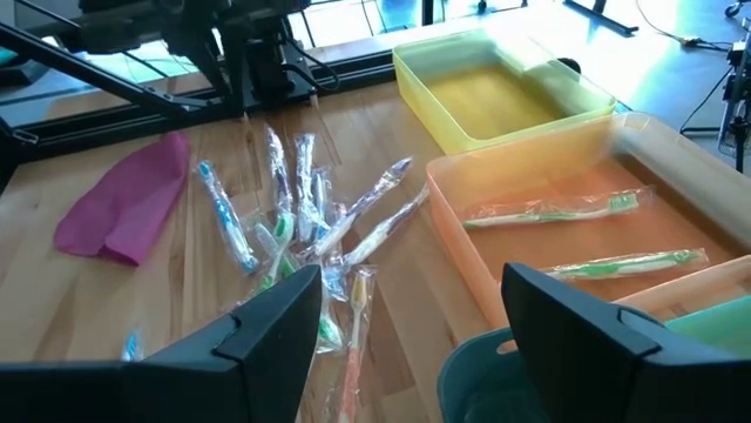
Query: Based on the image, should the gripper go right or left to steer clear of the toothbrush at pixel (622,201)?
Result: left
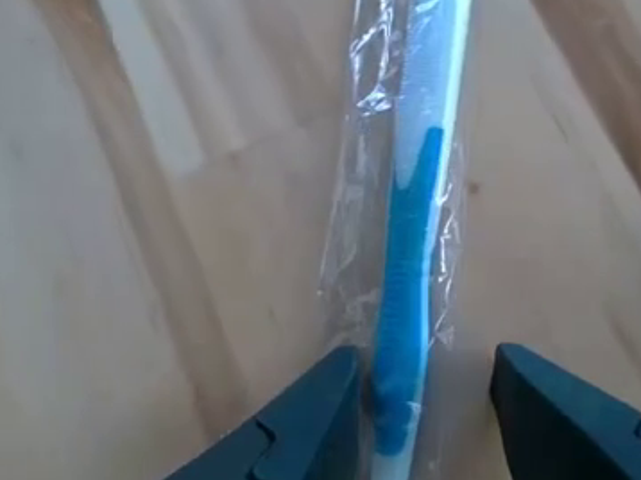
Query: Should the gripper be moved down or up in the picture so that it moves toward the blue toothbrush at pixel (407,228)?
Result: up
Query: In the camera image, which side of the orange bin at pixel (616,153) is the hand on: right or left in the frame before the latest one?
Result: left
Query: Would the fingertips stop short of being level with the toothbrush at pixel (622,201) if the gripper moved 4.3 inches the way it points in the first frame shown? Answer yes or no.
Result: yes
